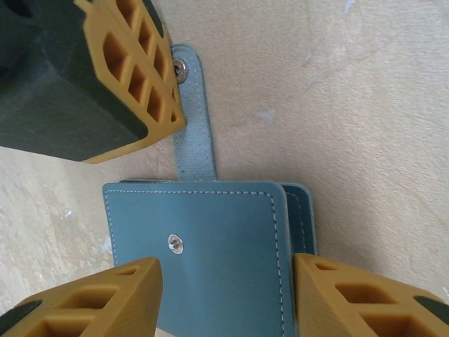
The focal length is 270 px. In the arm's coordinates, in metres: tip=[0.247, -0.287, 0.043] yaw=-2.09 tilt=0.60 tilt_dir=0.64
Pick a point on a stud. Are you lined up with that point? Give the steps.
Stud: at (175, 243)
Going straight down, the gripper lands at: (232, 258)
Gap right in the image ≈ -0.029 m
Gap up in the image ≈ -0.003 m
Image right, in the arm's axes = (cos(yaw), sin(yaw)) = (cos(-2.09), sin(-2.09)) = (-0.496, -0.868)
Image up, in the arm's axes = (-sin(yaw), cos(yaw)) = (0.868, -0.496)
Move = gap right × image right + gap up × image up = -0.029 × (-0.496, -0.868) + (-0.003) × (0.868, -0.496) = (0.012, 0.027) m
Target = tip + move = (0.247, -0.287) + (0.012, 0.027) = (0.259, -0.260) m
Length of the move = √(0.012² + 0.027²) = 0.030 m
Lined up (within 0.02 m)? 0.030 ≥ 0.02, so no
